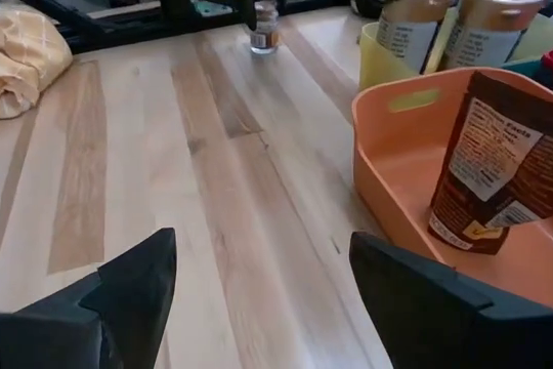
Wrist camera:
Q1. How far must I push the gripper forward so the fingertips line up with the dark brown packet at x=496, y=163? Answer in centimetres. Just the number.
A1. 9.7

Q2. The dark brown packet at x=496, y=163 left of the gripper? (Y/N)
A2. N

